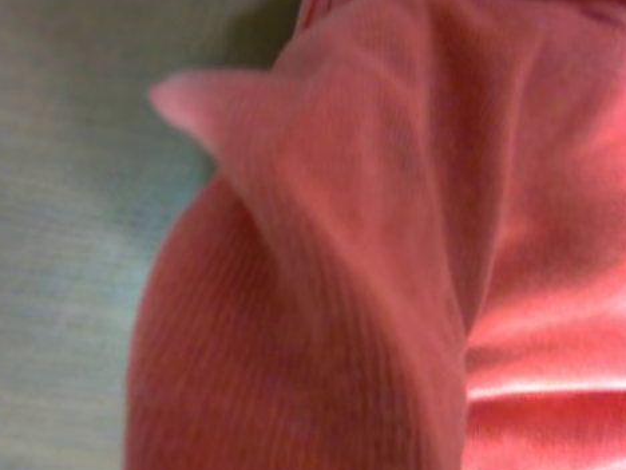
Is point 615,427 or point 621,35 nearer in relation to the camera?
point 621,35

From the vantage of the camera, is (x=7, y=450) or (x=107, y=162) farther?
(x=7, y=450)

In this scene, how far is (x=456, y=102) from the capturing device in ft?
0.30

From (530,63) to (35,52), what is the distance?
0.343 ft

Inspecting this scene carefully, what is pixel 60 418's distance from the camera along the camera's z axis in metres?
0.12

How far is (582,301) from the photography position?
0.10m

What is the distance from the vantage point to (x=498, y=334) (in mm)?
108

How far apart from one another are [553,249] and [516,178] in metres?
0.02

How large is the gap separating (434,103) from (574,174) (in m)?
0.04

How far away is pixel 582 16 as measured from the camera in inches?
3.49

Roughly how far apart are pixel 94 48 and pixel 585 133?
0.358 feet

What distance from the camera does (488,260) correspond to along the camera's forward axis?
101 mm

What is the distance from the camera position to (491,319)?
0.348 feet

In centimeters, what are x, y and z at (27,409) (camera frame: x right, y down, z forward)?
(-7.6, 4.7, 12.3)

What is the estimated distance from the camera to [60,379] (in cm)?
12.0

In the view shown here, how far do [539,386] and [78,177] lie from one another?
12.8cm

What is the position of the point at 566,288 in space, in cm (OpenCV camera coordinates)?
(6.3, 1.3, 10.2)

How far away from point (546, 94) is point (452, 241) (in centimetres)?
3.9

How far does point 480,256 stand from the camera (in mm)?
100

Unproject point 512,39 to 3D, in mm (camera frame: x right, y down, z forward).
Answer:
(43, -42, 89)
